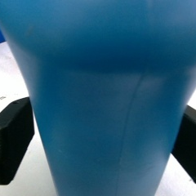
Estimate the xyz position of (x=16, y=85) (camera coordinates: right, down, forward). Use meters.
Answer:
(-0.128, -0.020, 0.266)

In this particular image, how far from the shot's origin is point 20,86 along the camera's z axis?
262 millimetres

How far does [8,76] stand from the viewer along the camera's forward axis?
283mm

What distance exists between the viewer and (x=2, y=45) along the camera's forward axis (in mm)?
374

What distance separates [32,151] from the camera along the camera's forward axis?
0.180 m

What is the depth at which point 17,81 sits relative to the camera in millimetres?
273

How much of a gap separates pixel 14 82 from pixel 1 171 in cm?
23.5

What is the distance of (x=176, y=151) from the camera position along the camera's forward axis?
0.091 metres

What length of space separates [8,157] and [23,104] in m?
0.027

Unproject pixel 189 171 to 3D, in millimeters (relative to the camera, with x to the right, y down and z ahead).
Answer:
(40, 32, 83)

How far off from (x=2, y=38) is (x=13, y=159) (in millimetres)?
394

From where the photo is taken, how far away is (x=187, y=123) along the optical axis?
83 millimetres

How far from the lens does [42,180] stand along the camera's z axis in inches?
6.20

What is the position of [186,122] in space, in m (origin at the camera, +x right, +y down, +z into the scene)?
(0.039, 0.011, 0.084)

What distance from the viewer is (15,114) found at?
76 millimetres
